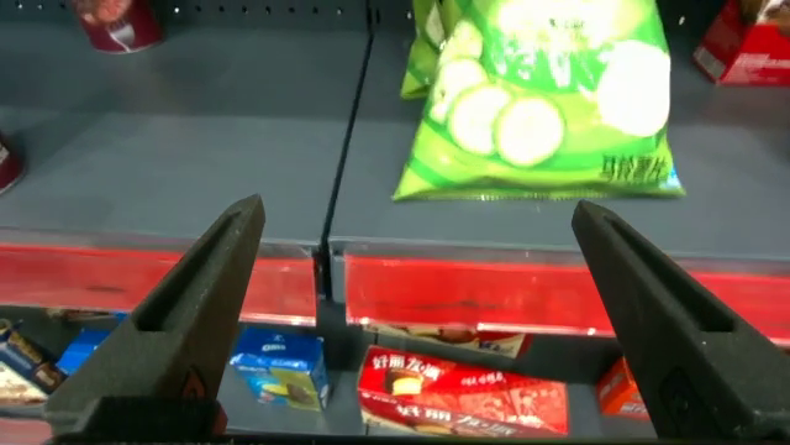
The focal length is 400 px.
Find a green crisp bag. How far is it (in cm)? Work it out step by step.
Pixel: (544, 122)
Edge pixels: (428, 99), (668, 99)
Apparent span = 668 - 428 = 240 px
Physical span ≈ 12.2 cm
Distance from the camera = focal length × physical span / apparent span = 400 × 12.2 / 240 = 20.3 cm
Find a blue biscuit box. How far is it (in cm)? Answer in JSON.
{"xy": [278, 357], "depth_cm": 45.4}
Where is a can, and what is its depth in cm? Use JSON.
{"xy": [121, 29], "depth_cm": 34.9}
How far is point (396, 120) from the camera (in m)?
0.288
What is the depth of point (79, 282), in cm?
23.3
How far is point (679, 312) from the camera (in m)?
0.080
